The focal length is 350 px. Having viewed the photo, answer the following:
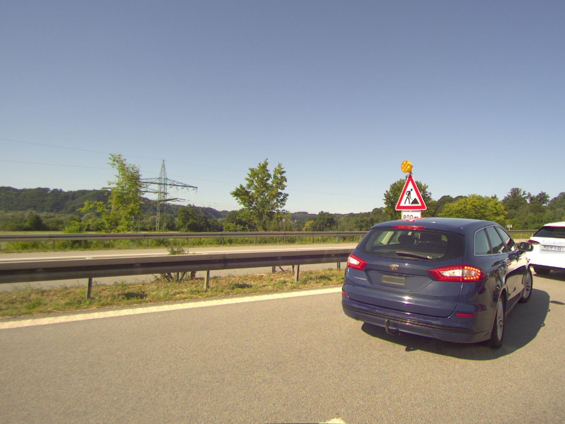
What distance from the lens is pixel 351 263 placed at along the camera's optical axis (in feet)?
13.7

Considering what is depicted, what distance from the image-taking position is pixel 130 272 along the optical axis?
5.96 meters

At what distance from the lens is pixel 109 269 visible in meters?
5.84

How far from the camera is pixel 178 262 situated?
21.0 feet

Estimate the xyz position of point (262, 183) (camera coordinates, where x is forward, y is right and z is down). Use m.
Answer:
(28.68, -1.56, -2.24)

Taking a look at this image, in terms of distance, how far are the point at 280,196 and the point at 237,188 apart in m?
3.56

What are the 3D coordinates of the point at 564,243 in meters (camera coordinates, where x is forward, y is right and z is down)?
(7.87, 6.72, 0.74)

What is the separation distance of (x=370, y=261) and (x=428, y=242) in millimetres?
2063

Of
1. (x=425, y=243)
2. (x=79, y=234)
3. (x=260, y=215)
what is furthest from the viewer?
(x=260, y=215)

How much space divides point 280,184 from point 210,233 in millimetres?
9235

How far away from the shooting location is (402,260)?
367 cm

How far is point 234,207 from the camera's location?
28820 mm

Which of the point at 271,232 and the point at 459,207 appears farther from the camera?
the point at 459,207

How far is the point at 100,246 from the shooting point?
17.5 meters

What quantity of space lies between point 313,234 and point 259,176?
251 inches

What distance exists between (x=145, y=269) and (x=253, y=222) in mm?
22578

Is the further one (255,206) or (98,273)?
(255,206)

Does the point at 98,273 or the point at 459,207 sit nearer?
the point at 98,273

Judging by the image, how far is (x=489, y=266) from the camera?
12.4ft

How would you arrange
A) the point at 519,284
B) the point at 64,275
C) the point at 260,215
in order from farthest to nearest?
the point at 260,215
the point at 519,284
the point at 64,275

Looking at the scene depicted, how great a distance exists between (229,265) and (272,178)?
21573mm

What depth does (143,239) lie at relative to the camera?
70.9 ft

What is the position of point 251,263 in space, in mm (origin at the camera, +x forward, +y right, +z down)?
(6914, -606, 975)
